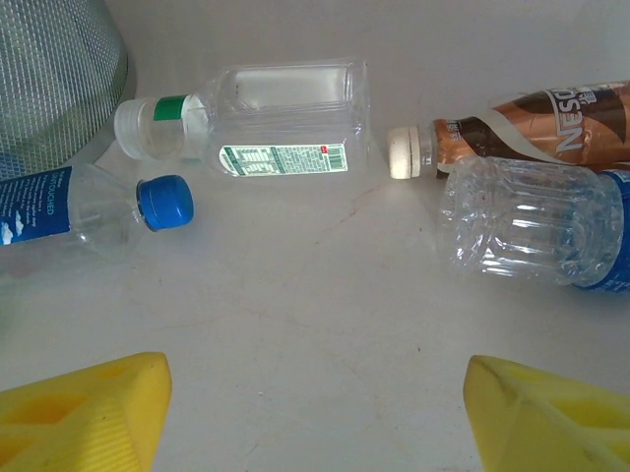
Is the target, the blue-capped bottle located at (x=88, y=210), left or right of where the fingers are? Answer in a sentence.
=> Relative to my fingers, the blue-capped bottle located at (x=88, y=210) is on my left.
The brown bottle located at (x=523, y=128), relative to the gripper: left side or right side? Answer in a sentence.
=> Measured against the claw, the brown bottle located at (x=523, y=128) lies right.
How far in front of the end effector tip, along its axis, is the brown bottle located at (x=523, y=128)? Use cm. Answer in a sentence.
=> In the pointing direction, the distance still to close between the jaws and the brown bottle located at (x=523, y=128) is 14.9 cm.
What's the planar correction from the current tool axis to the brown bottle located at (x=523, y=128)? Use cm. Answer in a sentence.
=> Aligning the claw with the brown bottle located at (x=523, y=128) in the tool frame takes 11.3 cm right and 3.0 cm up.
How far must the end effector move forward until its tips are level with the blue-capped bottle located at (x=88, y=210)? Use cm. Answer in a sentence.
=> Along where the gripper points, the separation between its tips and the blue-capped bottle located at (x=88, y=210) is 11.8 cm.
